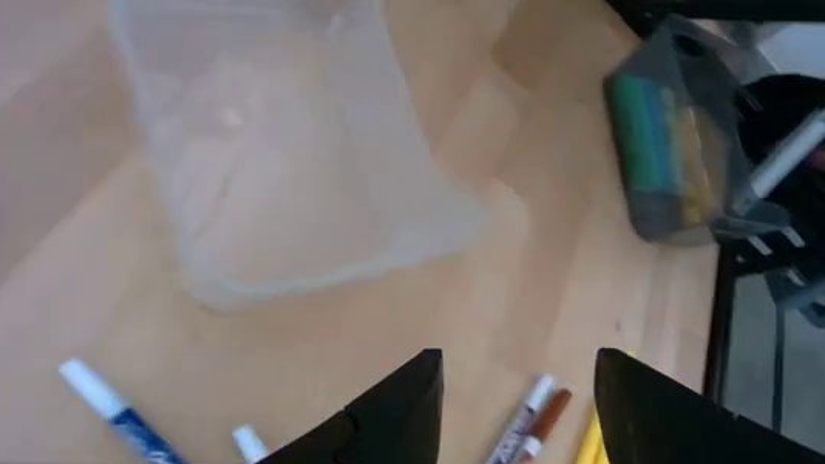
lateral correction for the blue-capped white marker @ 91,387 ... Left
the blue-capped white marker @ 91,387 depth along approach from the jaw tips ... 3 in
